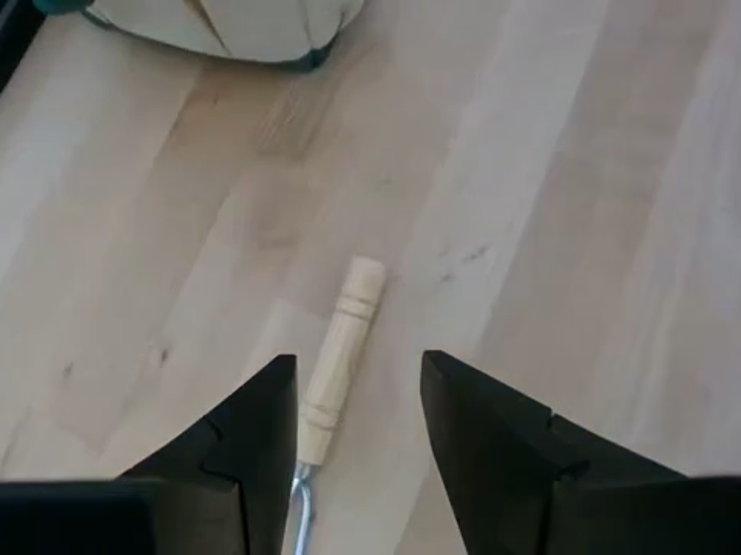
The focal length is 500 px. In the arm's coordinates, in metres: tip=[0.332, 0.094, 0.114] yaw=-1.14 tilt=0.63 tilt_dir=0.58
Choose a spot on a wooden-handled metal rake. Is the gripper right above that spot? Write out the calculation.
Wooden-handled metal rake: at (335, 369)
Where the gripper would land: (363, 396)
Gap right in the image ≈ -0.012 m
Gap up in the image ≈ 0.011 m
Image right, in the arm's axes = (cos(yaw), sin(yaw)) = (cos(-1.14), sin(-1.14)) = (0.418, -0.909)
Image up, in the arm's axes = (-sin(yaw), cos(yaw)) = (0.909, 0.418)
Move = gap right × image right + gap up × image up = -0.012 × (0.418, -0.909) + 0.011 × (0.909, 0.418) = (0.005, 0.016) m
Goal = tip + move = (0.332, 0.094) + (0.005, 0.016) = (0.337, 0.110) m
Length of the move = √(0.005² + 0.016²) = 0.017 m
Lined up (within 0.02 m)? 0.017 < 0.02, so yes
